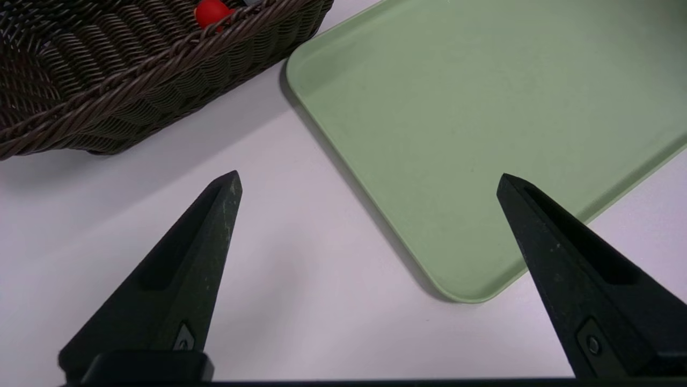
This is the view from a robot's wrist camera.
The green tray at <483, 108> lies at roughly 311mm from the camera.
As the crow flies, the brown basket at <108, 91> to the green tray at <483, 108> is 288mm.
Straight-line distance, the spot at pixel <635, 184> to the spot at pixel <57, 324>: 472mm.
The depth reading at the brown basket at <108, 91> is 203mm.
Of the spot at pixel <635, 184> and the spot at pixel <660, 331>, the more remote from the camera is the spot at pixel <635, 184>.
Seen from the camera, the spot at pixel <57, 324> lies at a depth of 260mm.
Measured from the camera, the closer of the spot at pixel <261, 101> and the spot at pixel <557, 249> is the spot at pixel <557, 249>.
